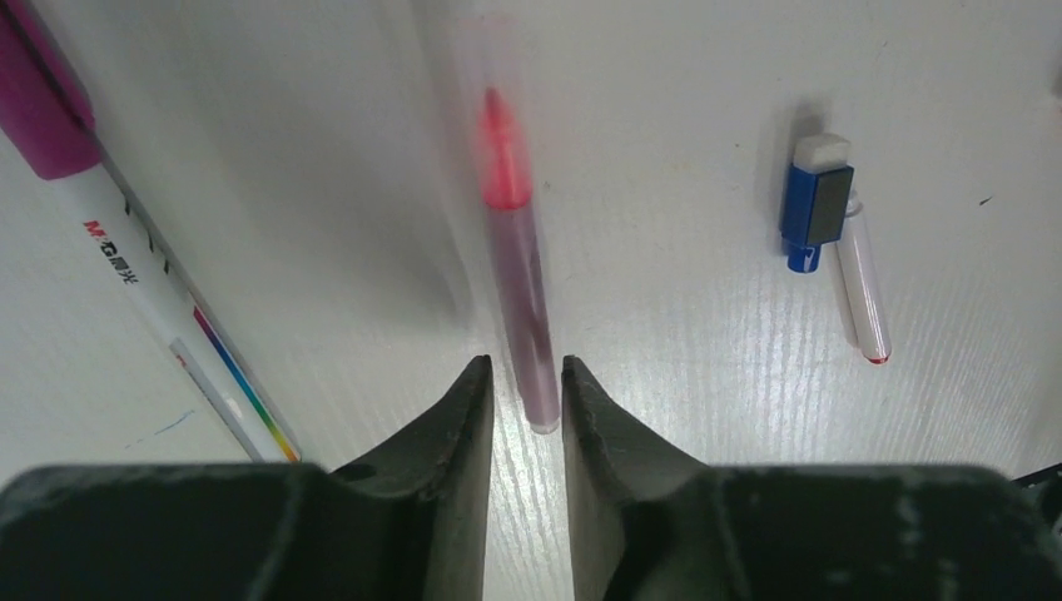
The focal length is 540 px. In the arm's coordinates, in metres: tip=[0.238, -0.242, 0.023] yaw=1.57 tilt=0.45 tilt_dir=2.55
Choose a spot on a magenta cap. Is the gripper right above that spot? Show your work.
Magenta cap: at (36, 100)
Spot straight below the gripper: (517, 342)
Gap right in the image ≈ -0.091 m
Gap up in the image ≈ 0.073 m
Image right, in the arm's axes = (cos(yaw), sin(yaw)) = (cos(1.57), sin(1.57)) = (0.001, 1.000)
Image up, in the arm's axes = (-sin(yaw), cos(yaw)) = (-1.000, 0.001)
Move = gap right * image right + gap up * image up = -0.091 * (0.001, 1.000) + 0.073 * (-1.000, 0.001) = (-0.073, -0.091) m
Target = tip + move = (0.238, -0.242) + (-0.073, -0.091) = (0.165, -0.333) m
Distance to move = sqrt((-0.073)^2 + (-0.091)^2) = 0.117 m
Lined up (within 0.02 m)? 0.117 >= 0.02, so no
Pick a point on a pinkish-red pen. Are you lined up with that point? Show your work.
Pinkish-red pen: at (516, 264)
Spot straight below the gripper: (517, 342)
Gap right in the image ≈ 0.001 m
Gap up in the image ≈ 0.025 m
Image right, in the arm's axes = (cos(yaw), sin(yaw)) = (cos(1.57), sin(1.57)) = (0.001, 1.000)
Image up, in the arm's axes = (-sin(yaw), cos(yaw)) = (-1.000, 0.001)
Move = gap right * image right + gap up * image up = 0.001 * (0.001, 1.000) + 0.025 * (-1.000, 0.001) = (-0.025, 0.001) m
Target = tip + move = (0.238, -0.242) + (-0.025, 0.001) = (0.213, -0.241) m
Distance to move = sqrt((-0.025)^2 + 0.001^2) = 0.025 m
Lined up (within 0.02 m)? 0.025 >= 0.02, so no
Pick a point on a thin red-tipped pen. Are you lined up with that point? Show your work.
Thin red-tipped pen: at (866, 296)
Spot straight below the gripper: (517, 342)
Gap right in the image ≈ 0.122 m
Gap up in the image ≈ -0.001 m
Image right, in the arm's axes = (cos(yaw), sin(yaw)) = (cos(1.57), sin(1.57)) = (0.001, 1.000)
Image up, in the arm's axes = (-sin(yaw), cos(yaw)) = (-1.000, 0.001)
Move = gap right * image right + gap up * image up = 0.122 * (0.001, 1.000) + (-0.001) * (-1.000, 0.001) = (0.001, 0.122) m
Target = tip + move = (0.238, -0.242) + (0.001, 0.122) = (0.239, -0.120) m
Distance to move = sqrt(0.001^2 + 0.122^2) = 0.122 m
Lined up (within 0.02 m)? 0.122 >= 0.02, so no
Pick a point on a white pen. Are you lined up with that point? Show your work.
White pen: at (164, 301)
Spot straight below the gripper: (517, 342)
Gap right in the image ≈ -0.083 m
Gap up in the image ≈ 0.030 m
Image right, in the arm's axes = (cos(yaw), sin(yaw)) = (cos(1.57), sin(1.57)) = (0.001, 1.000)
Image up, in the arm's axes = (-sin(yaw), cos(yaw)) = (-1.000, 0.001)
Move = gap right * image right + gap up * image up = -0.083 * (0.001, 1.000) + 0.030 * (-1.000, 0.001) = (-0.030, -0.083) m
Target = tip + move = (0.238, -0.242) + (-0.030, -0.083) = (0.208, -0.325) m
Distance to move = sqrt((-0.030)^2 + (-0.083)^2) = 0.088 m
Lined up (within 0.02 m)? 0.088 >= 0.02, so no
